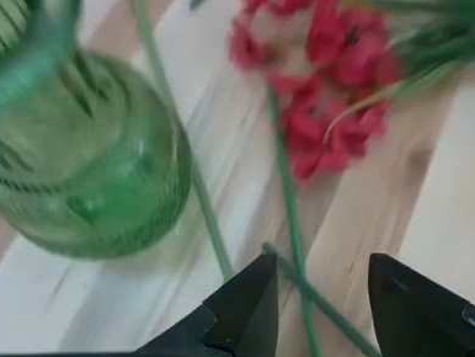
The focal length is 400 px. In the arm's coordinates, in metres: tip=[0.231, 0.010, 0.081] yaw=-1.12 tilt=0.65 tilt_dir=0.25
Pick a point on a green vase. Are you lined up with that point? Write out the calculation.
Green vase: pixel (74, 164)
Going straight down, the gripper lands at: (281, 294)
Gap right in the picture ~ -0.070 m
Gap up in the picture ~ 0.030 m
Picture right, in the arm's axes = (cos(yaw), sin(yaw)) = (cos(-1.12), sin(-1.12)) = (0.436, -0.900)
Picture up, in the arm's axes = (-sin(yaw), cos(yaw)) = (0.900, 0.436)
Move = gap right * picture right + gap up * picture up = -0.070 * (0.436, -0.900) + 0.030 * (0.900, 0.436) = (-0.004, 0.076) m
New position = tip + move = (0.231, 0.010) + (-0.004, 0.076) = (0.227, 0.086) m
Distance to move = sqrt((-0.004)**2 + 0.076**2) = 0.076 m
Lined up (within 0.02 m)? 0.076 >= 0.02, so no
